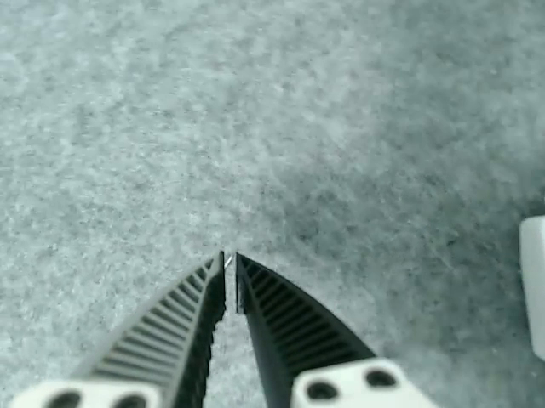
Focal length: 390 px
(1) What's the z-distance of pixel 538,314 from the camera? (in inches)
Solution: 4.9 in, roughly.
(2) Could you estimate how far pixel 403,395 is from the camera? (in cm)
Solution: Estimated at 7.0 cm.
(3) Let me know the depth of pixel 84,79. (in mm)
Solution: Pixel 84,79 sits about 163 mm away.
